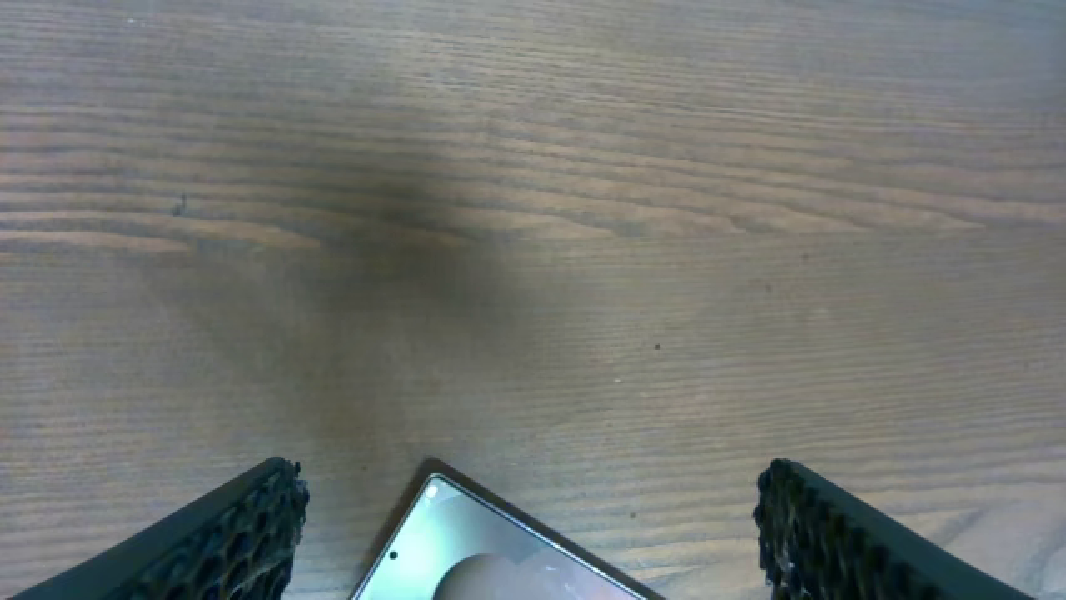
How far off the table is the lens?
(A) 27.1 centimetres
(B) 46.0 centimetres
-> A
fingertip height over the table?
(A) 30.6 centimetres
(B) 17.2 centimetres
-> B
